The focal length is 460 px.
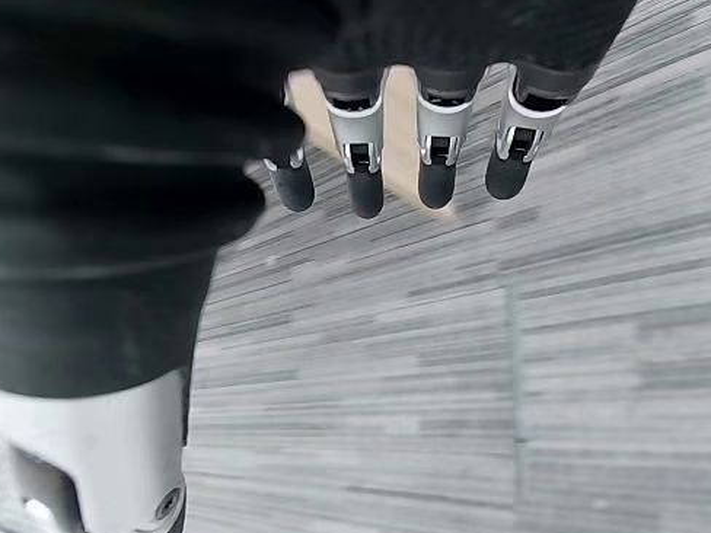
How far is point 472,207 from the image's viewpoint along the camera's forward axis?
2.454ft

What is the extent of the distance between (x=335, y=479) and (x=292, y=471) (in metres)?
0.12

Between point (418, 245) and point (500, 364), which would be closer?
point (500, 364)

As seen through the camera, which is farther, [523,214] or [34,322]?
[523,214]

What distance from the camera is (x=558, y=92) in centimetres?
12.5

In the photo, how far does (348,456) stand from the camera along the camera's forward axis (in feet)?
2.68

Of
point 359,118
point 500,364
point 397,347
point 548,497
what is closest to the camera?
point 359,118

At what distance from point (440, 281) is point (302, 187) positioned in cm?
63.6

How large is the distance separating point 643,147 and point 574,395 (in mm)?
324

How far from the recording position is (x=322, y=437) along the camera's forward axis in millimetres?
868

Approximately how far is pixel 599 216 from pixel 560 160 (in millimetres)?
103

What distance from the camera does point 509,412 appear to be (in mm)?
639

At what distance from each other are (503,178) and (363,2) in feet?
0.43

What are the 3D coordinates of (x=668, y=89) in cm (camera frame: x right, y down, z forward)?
(38.5, -21.6, 59.4)

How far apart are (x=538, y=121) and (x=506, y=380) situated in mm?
571

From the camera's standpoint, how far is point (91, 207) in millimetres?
44

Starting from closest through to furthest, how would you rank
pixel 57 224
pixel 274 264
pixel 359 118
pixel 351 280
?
pixel 57 224, pixel 359 118, pixel 351 280, pixel 274 264

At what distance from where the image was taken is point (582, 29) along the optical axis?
0.264 feet

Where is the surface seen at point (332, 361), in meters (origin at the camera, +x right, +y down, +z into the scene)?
(-0.044, 0.189, 0.888)

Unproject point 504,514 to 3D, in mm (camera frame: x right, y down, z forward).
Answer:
(208, 346, 615)

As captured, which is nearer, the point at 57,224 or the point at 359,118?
the point at 57,224

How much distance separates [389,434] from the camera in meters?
0.77

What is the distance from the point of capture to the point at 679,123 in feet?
1.89
